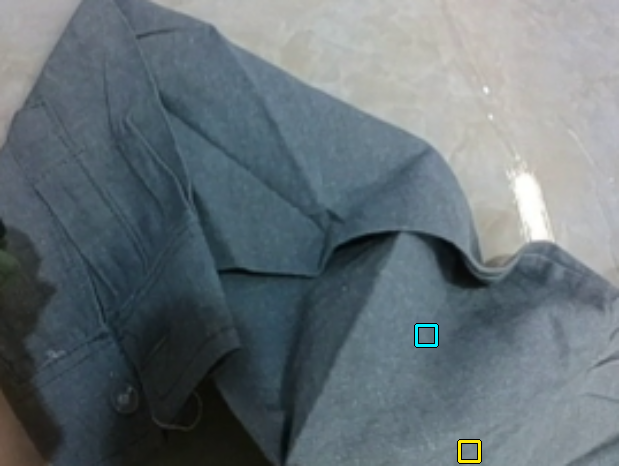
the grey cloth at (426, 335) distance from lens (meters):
0.174
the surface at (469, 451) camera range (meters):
0.173
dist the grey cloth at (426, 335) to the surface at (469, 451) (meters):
0.054
